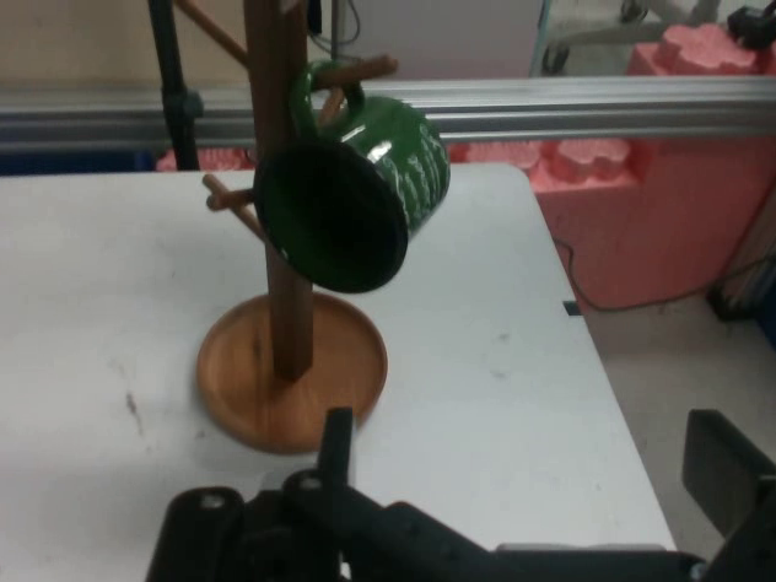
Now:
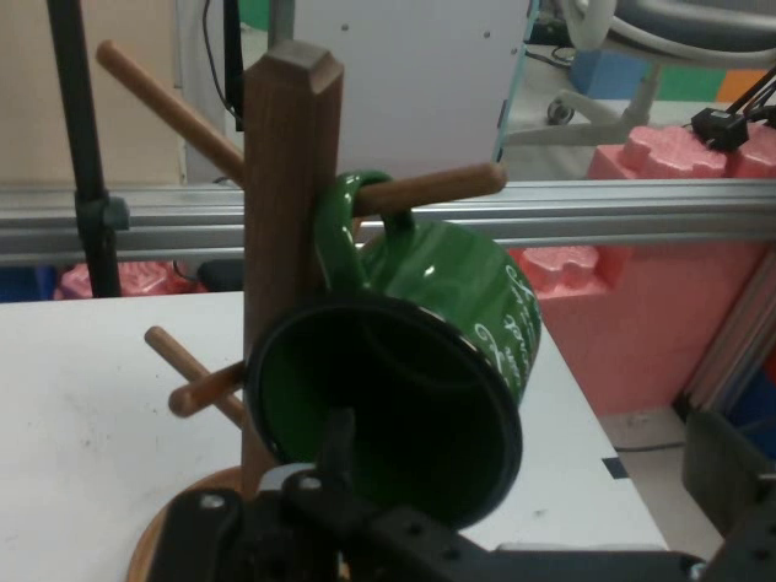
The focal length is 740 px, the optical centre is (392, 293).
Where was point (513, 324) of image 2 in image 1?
[416, 162]
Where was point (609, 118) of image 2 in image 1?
[679, 16]
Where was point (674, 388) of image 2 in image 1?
[708, 280]
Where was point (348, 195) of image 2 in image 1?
[309, 75]
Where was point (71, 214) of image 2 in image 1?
[159, 107]
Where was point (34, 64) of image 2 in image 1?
out of view
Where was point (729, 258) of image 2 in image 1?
[759, 154]
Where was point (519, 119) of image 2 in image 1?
[592, 18]
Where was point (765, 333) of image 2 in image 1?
out of view
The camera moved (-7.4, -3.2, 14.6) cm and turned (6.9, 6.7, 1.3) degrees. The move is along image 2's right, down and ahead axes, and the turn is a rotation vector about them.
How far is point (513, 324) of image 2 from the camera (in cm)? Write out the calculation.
Match in image 1: (416, 162)
Lens distortion: small
Without the rotation = (416, 162) rotated by (-6.9, -6.7, -1.3) degrees = (328, 253)
Parallax in x = 328 - 513 = -185 px
Pixels from centre = 328 - 392 = -64 px
Depth = (focal length * move right - pixels from centre * move ahead) / parallax = (740 * (-7.4) - (-64) * 14.6) / (-185) = (-5476 - (-934.4)) / (-185) = -4541.6 / (-185) = 24.5 cm
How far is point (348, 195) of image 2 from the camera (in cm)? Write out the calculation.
Match in image 1: (309, 75)
Lens distortion: small
Without the rotation = (309, 75) rotated by (-6.9, -6.7, -1.3) degrees = (219, 169)
Parallax in x = 219 - 348 = -129 px
Pixels from centre = 219 - 392 = -173 px
Depth = (focal length * move right - pixels from centre * move ahead) / parallax = (740 * (-7.4) - (-173) * 14.6) / (-129) = (-5476 - (-2525.8)) / (-129) = -2950.2 / (-129) = 22.9 cm
